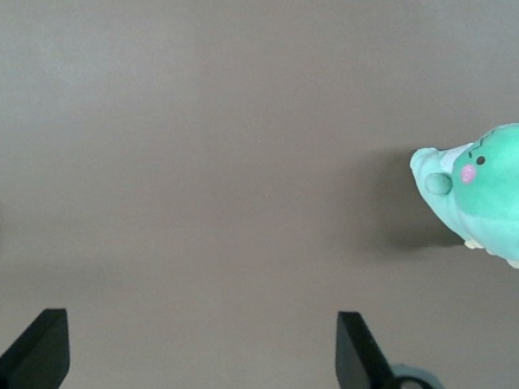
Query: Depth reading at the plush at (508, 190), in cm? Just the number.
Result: 38.2
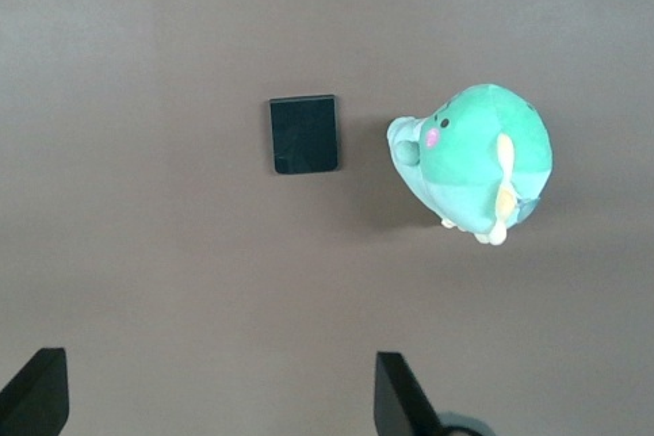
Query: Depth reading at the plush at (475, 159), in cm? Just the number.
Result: 40.4
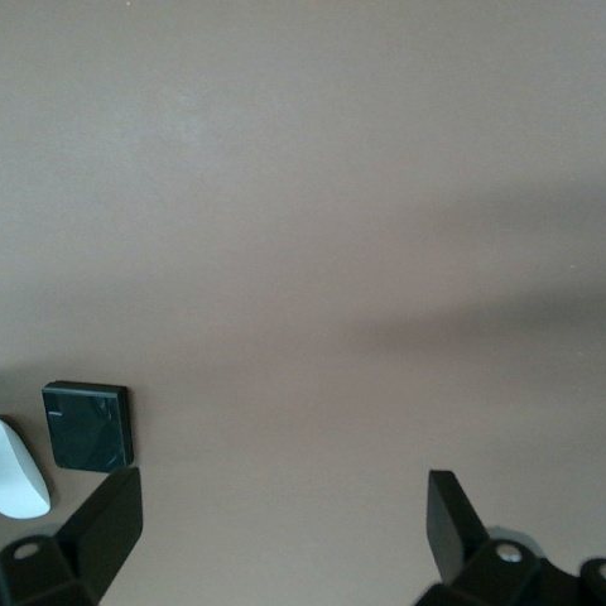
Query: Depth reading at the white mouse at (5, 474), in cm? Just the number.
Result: 46.1
